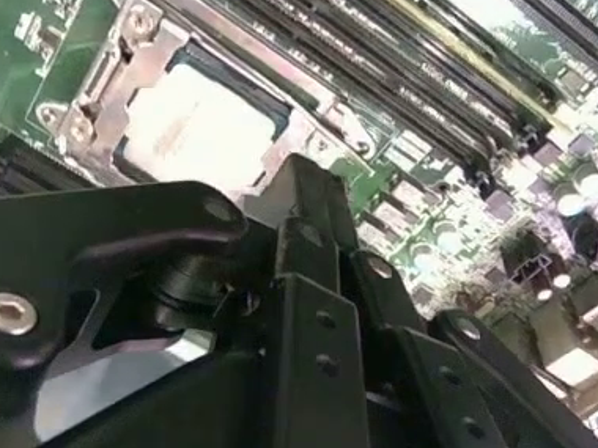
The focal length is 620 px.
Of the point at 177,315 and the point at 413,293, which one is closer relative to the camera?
the point at 177,315

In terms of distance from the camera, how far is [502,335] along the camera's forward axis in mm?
247

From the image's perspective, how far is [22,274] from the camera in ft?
0.25

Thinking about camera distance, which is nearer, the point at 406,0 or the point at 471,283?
the point at 406,0

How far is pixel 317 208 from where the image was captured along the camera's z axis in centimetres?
13.7

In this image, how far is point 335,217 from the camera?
139mm

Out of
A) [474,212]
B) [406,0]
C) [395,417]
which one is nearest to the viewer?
[395,417]

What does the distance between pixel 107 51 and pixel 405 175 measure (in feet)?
0.35

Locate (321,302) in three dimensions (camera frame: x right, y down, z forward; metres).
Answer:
(0.003, 0.012, 0.096)

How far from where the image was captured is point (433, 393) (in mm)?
88

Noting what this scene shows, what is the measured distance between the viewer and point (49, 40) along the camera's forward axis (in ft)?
0.66

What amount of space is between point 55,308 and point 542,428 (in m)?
0.08

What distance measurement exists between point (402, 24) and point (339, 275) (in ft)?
0.32

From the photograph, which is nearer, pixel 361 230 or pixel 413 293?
pixel 361 230

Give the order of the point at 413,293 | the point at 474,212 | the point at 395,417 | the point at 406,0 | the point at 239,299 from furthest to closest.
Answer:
the point at 413,293 → the point at 474,212 → the point at 406,0 → the point at 239,299 → the point at 395,417

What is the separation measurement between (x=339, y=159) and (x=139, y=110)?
70 millimetres

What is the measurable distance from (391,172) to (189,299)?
126 mm

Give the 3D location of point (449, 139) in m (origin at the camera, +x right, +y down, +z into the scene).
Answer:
(0.049, -0.028, 0.207)

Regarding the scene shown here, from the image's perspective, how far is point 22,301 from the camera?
0.235ft

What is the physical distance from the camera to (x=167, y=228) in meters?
0.10

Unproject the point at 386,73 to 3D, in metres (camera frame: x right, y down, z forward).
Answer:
(0.027, -0.047, 0.197)

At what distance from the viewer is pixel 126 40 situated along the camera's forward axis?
7.70 inches

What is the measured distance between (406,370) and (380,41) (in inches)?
4.93
